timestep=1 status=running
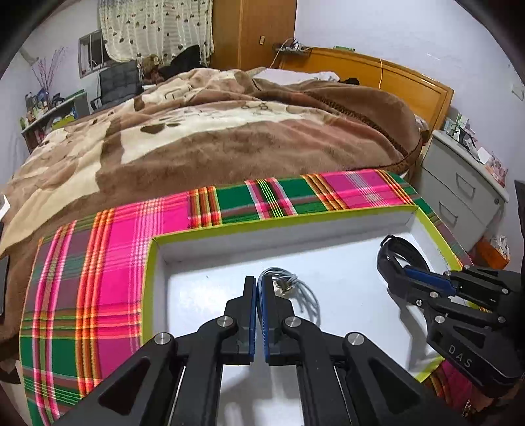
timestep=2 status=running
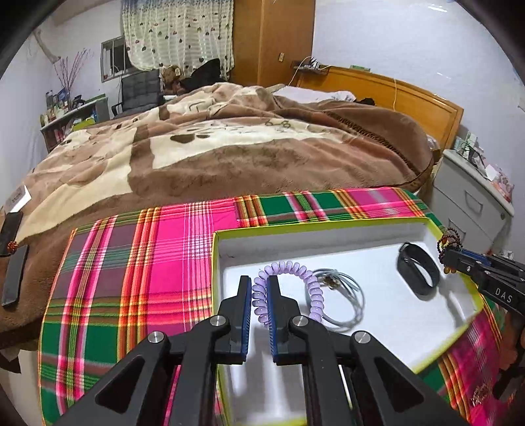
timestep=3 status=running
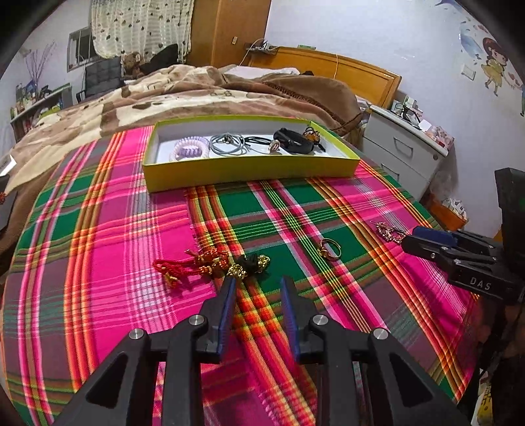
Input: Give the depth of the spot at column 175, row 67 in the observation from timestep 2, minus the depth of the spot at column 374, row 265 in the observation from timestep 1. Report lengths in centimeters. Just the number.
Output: 129.5
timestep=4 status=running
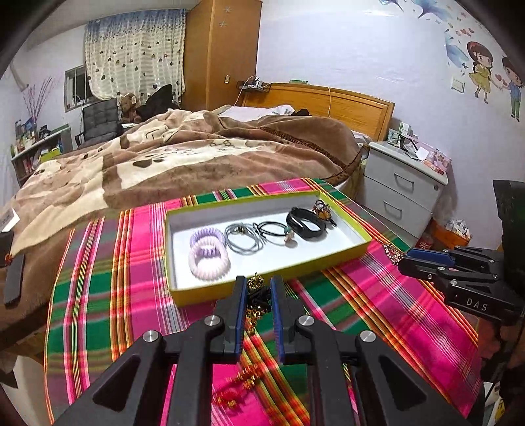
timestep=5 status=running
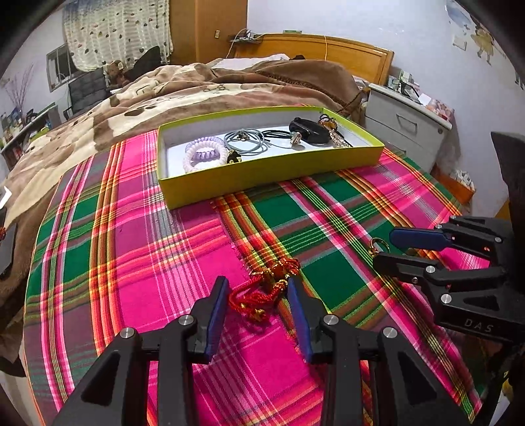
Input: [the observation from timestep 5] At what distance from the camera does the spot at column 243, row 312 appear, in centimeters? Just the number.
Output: 11.4
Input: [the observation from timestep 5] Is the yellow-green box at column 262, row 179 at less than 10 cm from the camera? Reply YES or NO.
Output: NO
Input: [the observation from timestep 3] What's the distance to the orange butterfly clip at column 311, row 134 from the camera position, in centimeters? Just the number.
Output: 31.5
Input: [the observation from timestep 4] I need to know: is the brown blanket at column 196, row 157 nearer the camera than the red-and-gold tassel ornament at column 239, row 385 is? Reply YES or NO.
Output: NO
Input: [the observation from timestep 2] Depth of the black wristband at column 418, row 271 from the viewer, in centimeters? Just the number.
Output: 16.0
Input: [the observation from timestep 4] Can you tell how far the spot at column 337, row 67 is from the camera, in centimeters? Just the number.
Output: 104.7
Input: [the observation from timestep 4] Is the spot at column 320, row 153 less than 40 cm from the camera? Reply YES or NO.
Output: NO
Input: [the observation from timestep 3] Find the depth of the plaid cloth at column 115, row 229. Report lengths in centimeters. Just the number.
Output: 15.0
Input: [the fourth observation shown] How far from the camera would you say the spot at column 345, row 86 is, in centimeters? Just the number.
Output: 108.0
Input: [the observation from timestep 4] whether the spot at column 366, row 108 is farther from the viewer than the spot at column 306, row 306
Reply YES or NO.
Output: YES
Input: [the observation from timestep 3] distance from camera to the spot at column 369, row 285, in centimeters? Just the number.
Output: 15.1
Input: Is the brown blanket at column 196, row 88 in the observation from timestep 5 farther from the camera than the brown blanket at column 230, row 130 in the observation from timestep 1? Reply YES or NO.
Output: YES
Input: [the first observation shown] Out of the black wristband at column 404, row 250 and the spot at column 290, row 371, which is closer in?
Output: spot at column 290, row 371
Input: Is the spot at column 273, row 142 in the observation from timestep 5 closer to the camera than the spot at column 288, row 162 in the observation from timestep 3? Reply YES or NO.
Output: NO
